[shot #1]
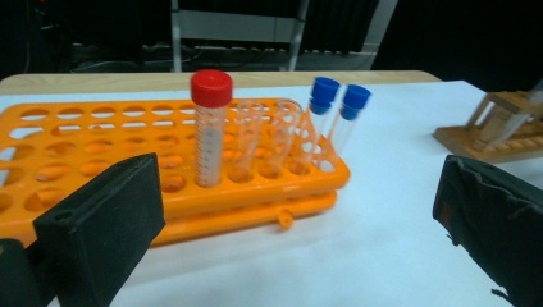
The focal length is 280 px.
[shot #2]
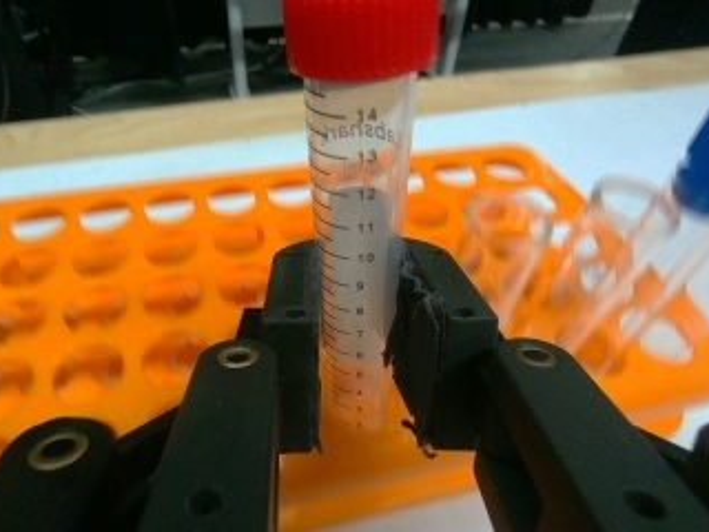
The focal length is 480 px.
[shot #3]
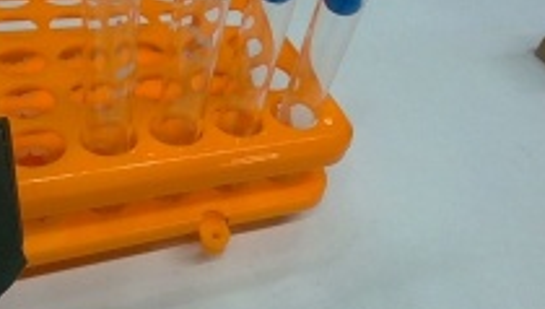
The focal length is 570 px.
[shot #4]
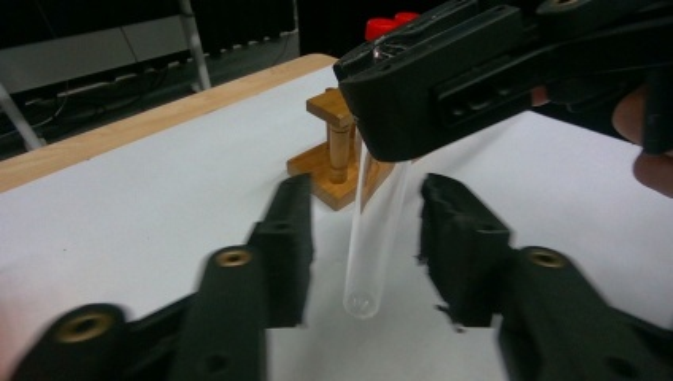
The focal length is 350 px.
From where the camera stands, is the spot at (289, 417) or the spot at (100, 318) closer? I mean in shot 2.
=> The spot at (289, 417).
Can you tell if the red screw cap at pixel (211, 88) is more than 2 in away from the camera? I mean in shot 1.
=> Yes.
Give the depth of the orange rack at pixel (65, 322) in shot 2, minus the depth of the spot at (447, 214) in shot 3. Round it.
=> -5 in.
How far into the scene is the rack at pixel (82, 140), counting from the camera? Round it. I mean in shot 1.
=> Approximately 8 in.
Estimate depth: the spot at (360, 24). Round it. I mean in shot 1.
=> Approximately 96 in.
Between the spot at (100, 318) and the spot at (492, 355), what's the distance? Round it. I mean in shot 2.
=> Approximately 4 in.
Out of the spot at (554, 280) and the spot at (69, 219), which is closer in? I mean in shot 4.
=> The spot at (554, 280).
